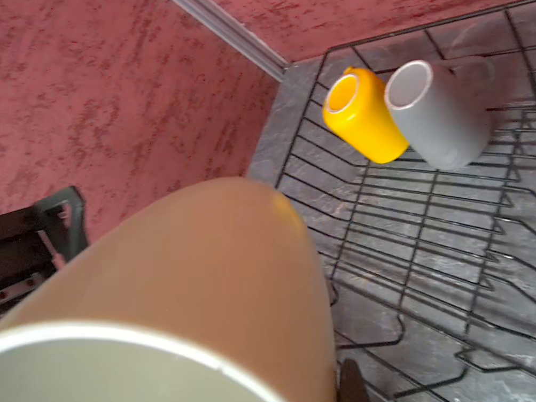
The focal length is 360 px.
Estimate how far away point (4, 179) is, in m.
0.577
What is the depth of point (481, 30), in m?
0.474
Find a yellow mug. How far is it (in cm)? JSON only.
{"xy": [358, 116], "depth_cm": 41.0}
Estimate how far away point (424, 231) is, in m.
0.425
